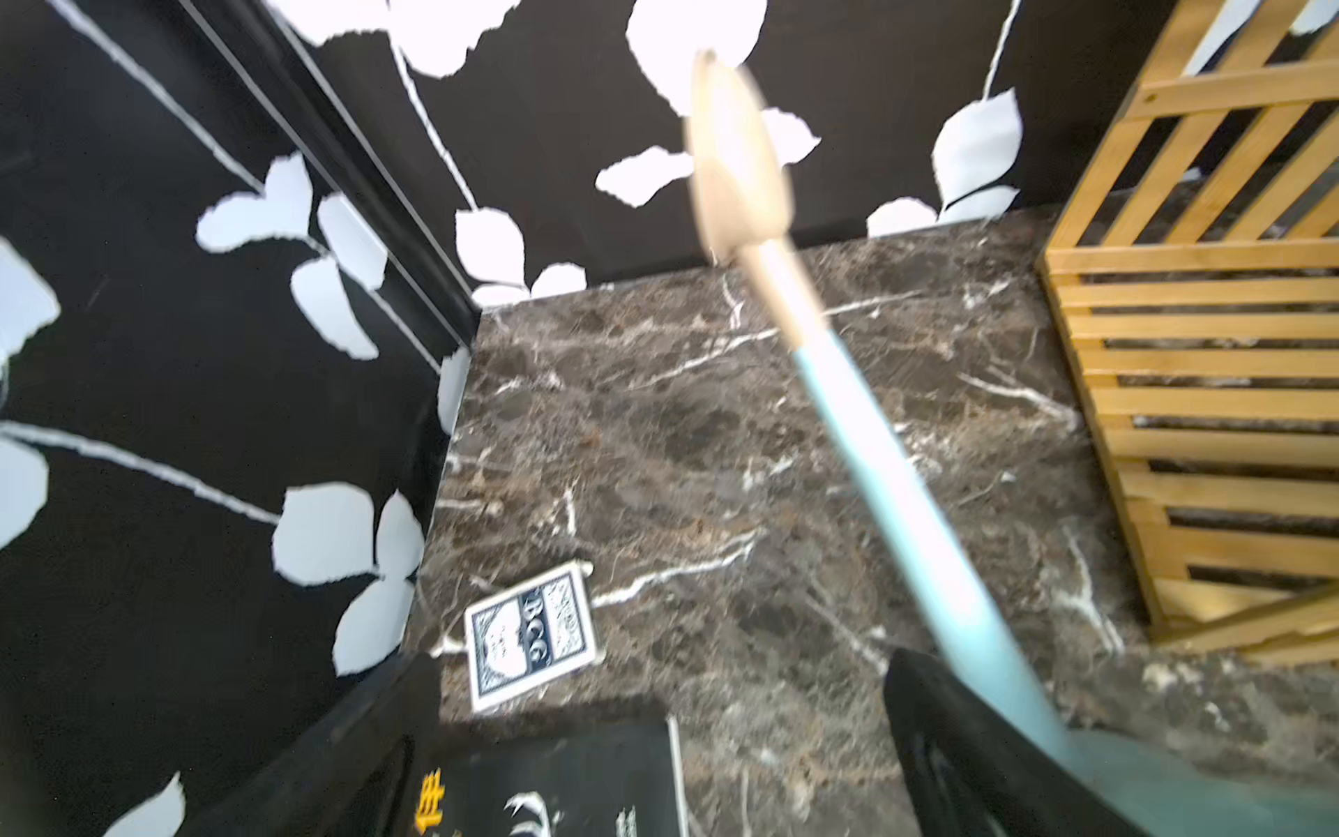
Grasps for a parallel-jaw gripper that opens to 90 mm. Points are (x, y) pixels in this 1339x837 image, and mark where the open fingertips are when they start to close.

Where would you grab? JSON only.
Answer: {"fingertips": [[530, 574], [550, 707]]}

